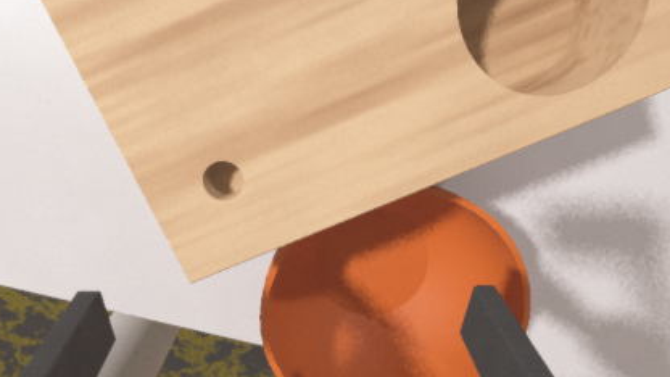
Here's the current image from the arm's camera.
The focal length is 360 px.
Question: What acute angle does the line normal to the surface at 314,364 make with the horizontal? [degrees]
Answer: 18

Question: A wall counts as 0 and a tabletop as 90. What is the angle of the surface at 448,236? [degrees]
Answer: 41

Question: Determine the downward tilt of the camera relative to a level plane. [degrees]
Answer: 73

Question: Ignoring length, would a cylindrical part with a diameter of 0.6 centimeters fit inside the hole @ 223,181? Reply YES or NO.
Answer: YES

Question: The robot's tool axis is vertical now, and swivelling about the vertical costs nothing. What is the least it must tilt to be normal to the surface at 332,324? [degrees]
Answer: 45

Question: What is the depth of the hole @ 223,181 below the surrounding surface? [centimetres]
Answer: 0.8

